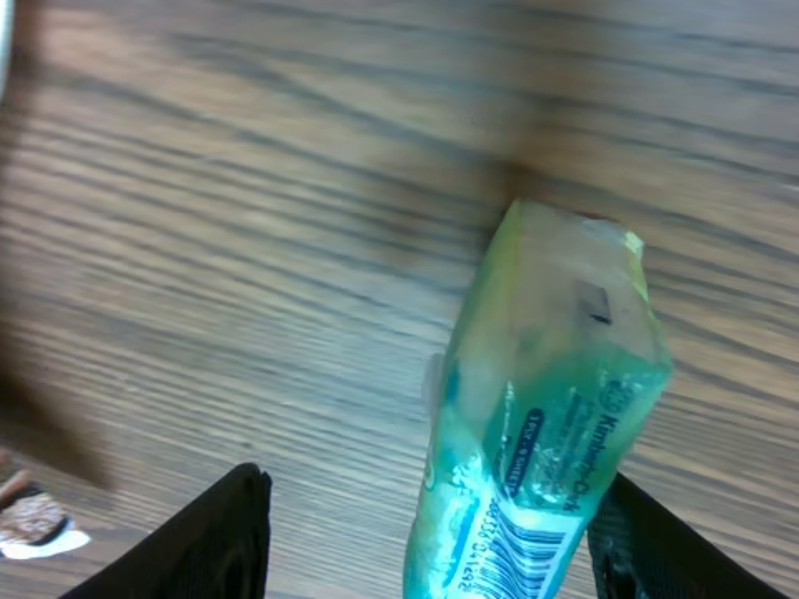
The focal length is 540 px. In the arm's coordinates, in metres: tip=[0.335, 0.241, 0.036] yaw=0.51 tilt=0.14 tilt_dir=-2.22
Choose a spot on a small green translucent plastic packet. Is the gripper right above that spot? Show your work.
Small green translucent plastic packet: at (545, 385)
Going straight down, the gripper lands at: (442, 495)
Gap right in the picture ≈ 0.015 m
Gap up in the picture ≈ 0.032 m
Picture right, in the arm's axes = (cos(yaw), sin(yaw)) = (cos(0.51), sin(0.51)) = (0.873, 0.488)
Picture up, in the arm's axes = (-sin(yaw), cos(yaw)) = (-0.488, 0.873)
Move = gap right * picture right + gap up * picture up = 0.015 * (0.873, 0.488) + 0.032 * (-0.488, 0.873) = (-0.003, 0.035) m
Target = tip + move = (0.335, 0.241) + (-0.003, 0.035) = (0.332, 0.276) m
Length of the move = sqrt((-0.003)^2 + 0.035^2) = 0.035 m
Lined up (within 0.02 m)? 0.035 >= 0.02, so no
